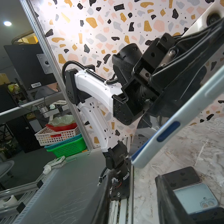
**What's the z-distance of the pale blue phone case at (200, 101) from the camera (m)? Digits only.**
0.069

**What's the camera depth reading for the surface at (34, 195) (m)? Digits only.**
0.694

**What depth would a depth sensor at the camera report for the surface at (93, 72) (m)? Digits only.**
0.393

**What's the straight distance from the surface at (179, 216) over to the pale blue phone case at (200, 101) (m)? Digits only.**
0.059

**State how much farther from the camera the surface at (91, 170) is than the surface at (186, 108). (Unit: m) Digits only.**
0.600

